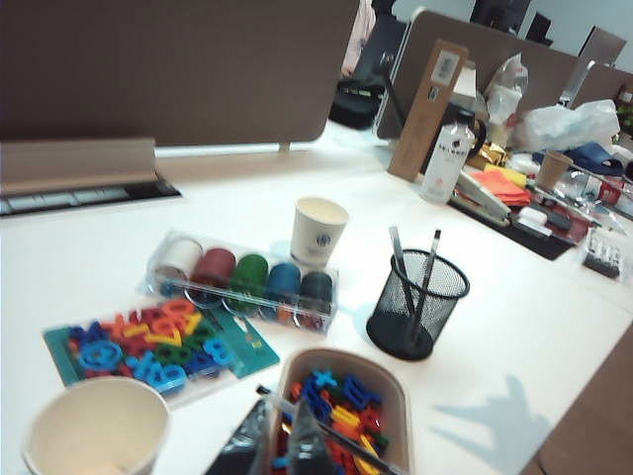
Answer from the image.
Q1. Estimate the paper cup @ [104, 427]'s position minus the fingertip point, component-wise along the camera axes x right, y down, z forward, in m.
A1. (-0.135, 0.086, 0.201)

